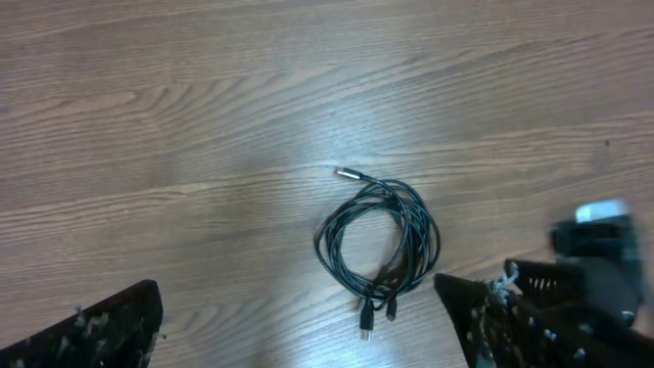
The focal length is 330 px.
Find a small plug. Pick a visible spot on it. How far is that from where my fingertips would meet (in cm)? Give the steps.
Where the fingertips would meet: at (324, 302), depth ≈ 9.5 cm
Small plug: at (366, 322), depth ≈ 44.0 cm
Ahead = object depth − fingertip depth = 44.0 − 9.5 = 34.5 cm
Right of the fingertips ≈ 5.2 cm
Down from the fingertips ≈ 15.0 cm
Straight-line distance = √(ahead² + right² + down²) = √(34.5² + 5.2² + 15.0²) = 38.0 cm
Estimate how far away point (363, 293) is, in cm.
44.0
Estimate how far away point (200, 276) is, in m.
0.421
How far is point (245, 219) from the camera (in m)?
0.425
